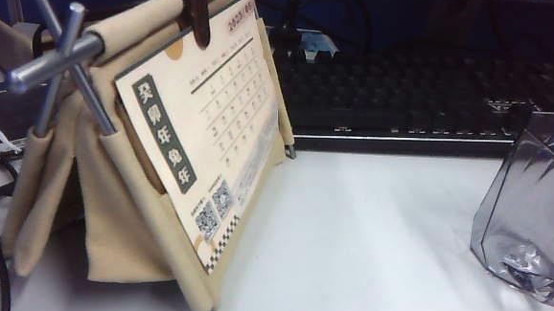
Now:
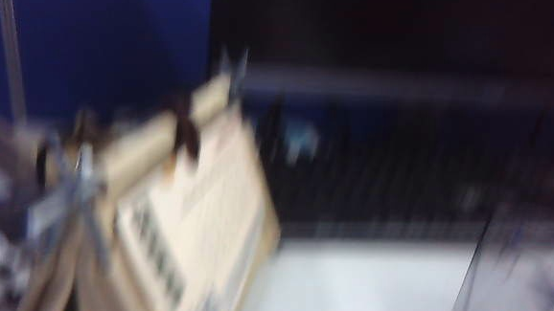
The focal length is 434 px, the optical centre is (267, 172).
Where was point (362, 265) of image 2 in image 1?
[381, 169]
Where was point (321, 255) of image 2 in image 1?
[338, 159]
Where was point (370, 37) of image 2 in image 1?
out of view
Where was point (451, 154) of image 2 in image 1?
[483, 59]
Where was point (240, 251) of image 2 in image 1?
[253, 143]
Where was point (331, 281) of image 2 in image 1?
[347, 183]
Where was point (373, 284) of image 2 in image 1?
[391, 187]
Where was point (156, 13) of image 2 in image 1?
out of view
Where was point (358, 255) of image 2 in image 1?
[377, 160]
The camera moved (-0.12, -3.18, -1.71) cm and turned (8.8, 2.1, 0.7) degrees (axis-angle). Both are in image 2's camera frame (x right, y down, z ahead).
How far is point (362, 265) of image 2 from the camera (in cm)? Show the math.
In image 1: (381, 169)
Lens distortion: small
With the camera's turn undone = (381, 169) rotated by (-8.8, -2.1, -0.7) degrees = (366, 235)
Shift in y = 235 - 265 = -30 px
Pixels from centre = 235 - 172 = 63 px
Depth = (focal length × move down - pixels from centre × move ahead) / shift = (434 × (-3.18) - 63 × (-1.71)) / (-30) = (-1380.12 - (-107.73)) / (-30) = -1272.39 / (-30) = 42.4 cm
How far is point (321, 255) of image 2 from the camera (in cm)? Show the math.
In image 1: (338, 159)
Lens distortion: small
With the camera's turn undone = (338, 159) rotated by (-8.8, -2.1, -0.7) degrees = (322, 225)
Shift in y = 225 - 255 = -30 px
Pixels from centre = 225 - 172 = 53 px
Depth = (focal length × move down - pixels from centre × move ahead) / shift = (434 × (-3.18) - 53 × (-1.71)) / (-30) = (-1380.12 - (-90.63)) / (-30) = -1289.49 / (-30) = 43.0 cm
